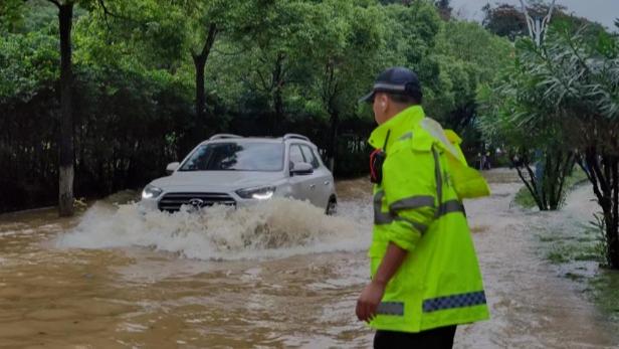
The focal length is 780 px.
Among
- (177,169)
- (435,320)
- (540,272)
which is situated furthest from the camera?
(177,169)

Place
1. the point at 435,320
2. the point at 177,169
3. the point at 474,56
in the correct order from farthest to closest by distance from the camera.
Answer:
the point at 474,56, the point at 177,169, the point at 435,320

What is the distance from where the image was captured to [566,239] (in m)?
12.2

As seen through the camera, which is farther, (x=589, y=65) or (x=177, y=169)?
(x=177, y=169)

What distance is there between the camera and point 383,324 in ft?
10.3

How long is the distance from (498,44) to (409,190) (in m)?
46.5

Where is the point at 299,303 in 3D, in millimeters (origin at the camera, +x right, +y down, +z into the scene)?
(-92, 1241, 7559)

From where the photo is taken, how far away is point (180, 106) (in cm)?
2094

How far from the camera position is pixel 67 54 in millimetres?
14531

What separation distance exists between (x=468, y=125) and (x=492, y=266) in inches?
1651

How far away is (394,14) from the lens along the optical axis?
41781 mm

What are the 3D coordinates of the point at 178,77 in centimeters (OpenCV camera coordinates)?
(-349, -257, 2088)

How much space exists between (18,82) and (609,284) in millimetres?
11215

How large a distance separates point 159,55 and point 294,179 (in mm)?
7809

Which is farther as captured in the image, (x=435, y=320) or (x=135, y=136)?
(x=135, y=136)

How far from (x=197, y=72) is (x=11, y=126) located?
5.79 meters

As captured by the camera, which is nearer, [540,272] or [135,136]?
[540,272]

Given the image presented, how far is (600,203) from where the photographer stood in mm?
8703

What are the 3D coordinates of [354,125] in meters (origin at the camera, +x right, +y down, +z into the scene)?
(2.02, -2.23, 35.47)

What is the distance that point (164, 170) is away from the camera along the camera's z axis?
21.4m

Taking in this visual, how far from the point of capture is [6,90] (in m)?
14.4

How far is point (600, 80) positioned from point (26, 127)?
1203 centimetres

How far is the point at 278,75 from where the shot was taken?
26109 millimetres
